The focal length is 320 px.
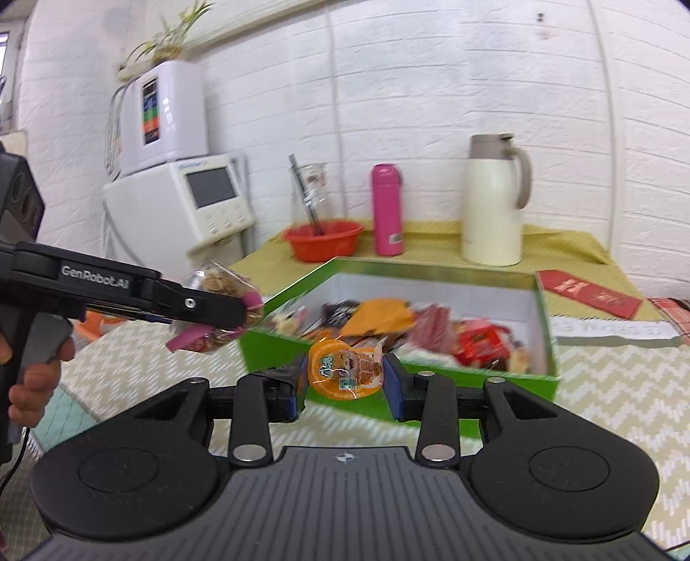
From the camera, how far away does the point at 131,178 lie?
70.5cm

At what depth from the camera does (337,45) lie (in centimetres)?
63.5

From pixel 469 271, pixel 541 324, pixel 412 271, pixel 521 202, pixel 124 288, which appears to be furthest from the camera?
pixel 521 202

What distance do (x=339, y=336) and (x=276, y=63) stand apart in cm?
77.3

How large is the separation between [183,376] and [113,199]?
772mm

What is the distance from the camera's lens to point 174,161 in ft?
2.231

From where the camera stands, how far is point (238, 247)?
900 mm

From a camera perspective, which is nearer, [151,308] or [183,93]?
[151,308]

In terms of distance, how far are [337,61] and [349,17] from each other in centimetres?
13.0

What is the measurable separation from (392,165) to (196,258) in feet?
1.690

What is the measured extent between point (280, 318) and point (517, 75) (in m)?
0.687

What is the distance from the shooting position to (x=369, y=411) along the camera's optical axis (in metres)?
0.250

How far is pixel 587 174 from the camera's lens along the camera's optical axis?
540mm

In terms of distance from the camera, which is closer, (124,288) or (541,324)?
(124,288)

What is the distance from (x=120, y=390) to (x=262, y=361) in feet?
0.620

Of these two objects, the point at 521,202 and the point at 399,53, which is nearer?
the point at 521,202

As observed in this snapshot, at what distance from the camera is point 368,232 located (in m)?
0.767

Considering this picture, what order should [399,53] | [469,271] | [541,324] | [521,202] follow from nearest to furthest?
[541,324] < [469,271] < [521,202] < [399,53]

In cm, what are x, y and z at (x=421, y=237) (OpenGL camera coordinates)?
(17.2, 10.1, -72.9)

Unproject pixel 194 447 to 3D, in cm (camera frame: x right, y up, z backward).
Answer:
(-3.1, -3.3, -5.3)

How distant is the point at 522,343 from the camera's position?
12.69 inches

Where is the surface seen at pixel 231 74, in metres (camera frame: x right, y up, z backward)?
(-0.335, 0.597, -0.753)

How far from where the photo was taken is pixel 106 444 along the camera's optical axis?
47mm
